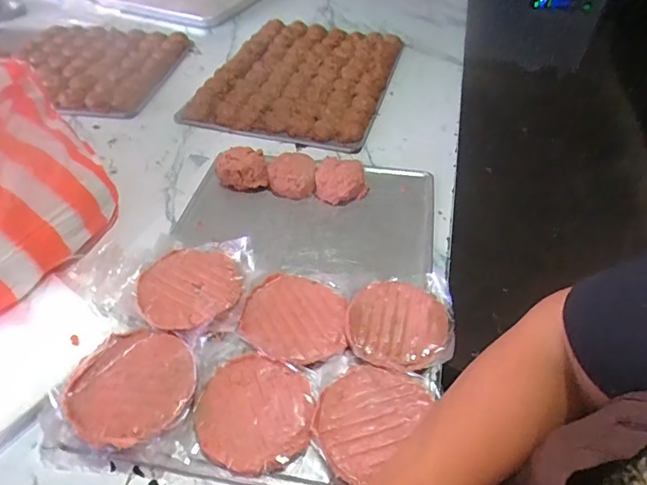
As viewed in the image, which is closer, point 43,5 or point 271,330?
point 271,330

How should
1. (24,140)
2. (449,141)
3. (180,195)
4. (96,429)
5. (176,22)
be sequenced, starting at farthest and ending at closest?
(176,22) > (449,141) > (180,195) > (24,140) > (96,429)

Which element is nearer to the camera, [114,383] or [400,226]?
[114,383]

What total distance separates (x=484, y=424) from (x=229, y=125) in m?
0.616

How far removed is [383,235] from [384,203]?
0.175 feet

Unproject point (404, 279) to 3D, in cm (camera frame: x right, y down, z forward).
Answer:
(9.3, 4.2, 52.9)

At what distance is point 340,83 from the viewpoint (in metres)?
0.836

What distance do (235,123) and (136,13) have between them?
0.568m

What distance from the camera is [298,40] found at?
1023 millimetres

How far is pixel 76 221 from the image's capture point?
1.829 feet

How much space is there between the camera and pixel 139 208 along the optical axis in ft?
2.094

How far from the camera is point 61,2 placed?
1.163 meters

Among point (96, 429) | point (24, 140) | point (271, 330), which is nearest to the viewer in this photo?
point (96, 429)

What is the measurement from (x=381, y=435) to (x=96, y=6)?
3.997ft

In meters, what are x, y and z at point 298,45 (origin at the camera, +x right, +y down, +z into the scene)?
(-0.055, -0.429, 1.003)

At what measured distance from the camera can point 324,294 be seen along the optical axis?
0.512 metres

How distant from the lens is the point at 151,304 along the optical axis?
0.491m

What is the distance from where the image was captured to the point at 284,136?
750 mm

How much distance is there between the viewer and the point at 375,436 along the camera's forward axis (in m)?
0.408

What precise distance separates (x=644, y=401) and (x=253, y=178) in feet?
1.678

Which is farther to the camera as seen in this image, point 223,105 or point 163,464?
point 223,105

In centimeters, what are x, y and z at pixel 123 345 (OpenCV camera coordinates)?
(-19.6, 10.1, 45.5)

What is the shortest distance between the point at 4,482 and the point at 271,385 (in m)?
0.236
